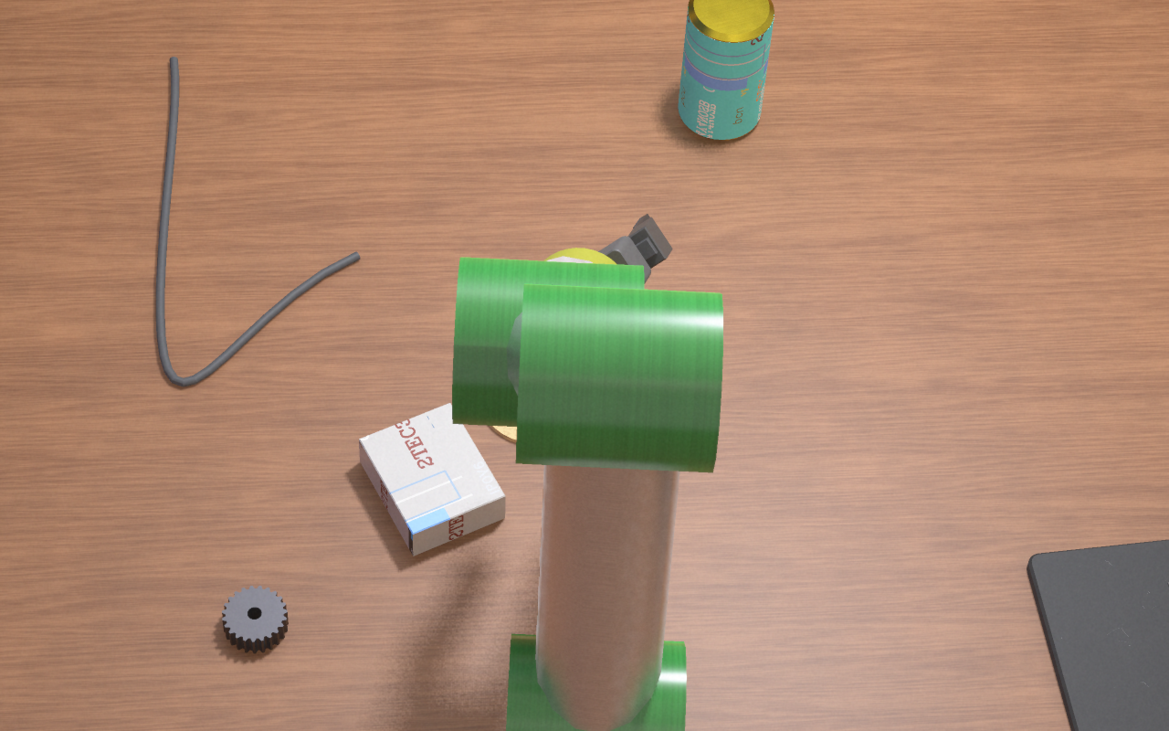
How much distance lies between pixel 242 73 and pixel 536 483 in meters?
0.453

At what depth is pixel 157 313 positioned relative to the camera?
2.032 meters

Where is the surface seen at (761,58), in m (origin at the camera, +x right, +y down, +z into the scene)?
(0.135, -0.235, 2.094)

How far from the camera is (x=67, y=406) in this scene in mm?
1988

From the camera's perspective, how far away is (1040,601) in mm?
1910

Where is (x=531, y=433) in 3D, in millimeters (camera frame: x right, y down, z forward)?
(-27, 35, 1418)

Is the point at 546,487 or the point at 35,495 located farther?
the point at 35,495

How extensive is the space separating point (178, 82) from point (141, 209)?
127 mm

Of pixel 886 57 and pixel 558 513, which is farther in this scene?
pixel 886 57

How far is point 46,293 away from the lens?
2047mm

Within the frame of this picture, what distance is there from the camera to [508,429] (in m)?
1.986

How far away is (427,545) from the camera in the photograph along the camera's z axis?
75.69 inches

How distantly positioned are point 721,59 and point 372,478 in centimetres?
42.3

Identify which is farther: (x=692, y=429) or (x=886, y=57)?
(x=886, y=57)

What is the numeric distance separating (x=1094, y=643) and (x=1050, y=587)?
0.168 ft

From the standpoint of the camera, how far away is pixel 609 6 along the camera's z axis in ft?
7.348

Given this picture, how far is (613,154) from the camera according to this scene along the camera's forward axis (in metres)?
2.147

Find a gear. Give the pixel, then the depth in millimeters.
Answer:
[255, 619], 1871 millimeters
